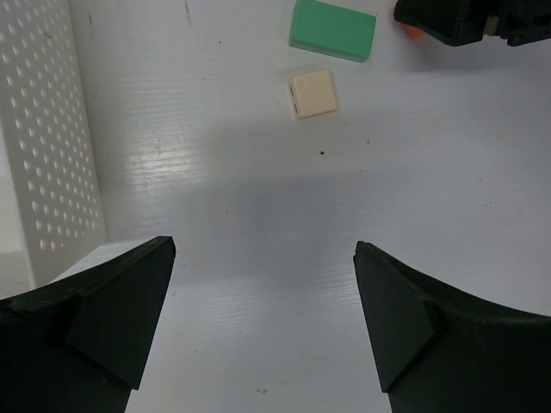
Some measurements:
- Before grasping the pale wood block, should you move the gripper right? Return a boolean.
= True
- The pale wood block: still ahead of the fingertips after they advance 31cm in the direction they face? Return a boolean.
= False
